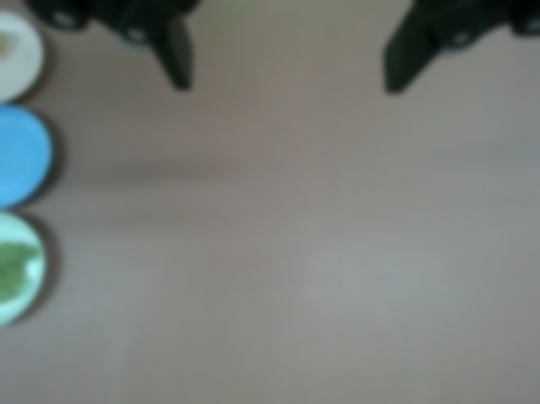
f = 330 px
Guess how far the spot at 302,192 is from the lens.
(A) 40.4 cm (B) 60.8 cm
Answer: B
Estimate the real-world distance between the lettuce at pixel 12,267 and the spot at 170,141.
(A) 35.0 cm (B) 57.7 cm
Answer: A
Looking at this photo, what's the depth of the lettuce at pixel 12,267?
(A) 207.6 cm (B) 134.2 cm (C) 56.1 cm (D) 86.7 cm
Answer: C
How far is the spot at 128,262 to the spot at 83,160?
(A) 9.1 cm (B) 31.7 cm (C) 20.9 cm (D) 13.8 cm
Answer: C
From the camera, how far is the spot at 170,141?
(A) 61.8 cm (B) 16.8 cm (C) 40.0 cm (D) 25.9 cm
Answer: A
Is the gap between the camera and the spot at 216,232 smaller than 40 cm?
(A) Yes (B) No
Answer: B
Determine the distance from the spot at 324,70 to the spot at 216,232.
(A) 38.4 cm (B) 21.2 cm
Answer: A
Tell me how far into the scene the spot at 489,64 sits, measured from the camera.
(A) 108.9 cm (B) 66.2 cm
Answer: B
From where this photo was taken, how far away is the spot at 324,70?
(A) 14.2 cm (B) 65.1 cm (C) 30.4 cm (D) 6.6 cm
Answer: B
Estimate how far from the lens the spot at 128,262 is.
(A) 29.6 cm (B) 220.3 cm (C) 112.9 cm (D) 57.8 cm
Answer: D
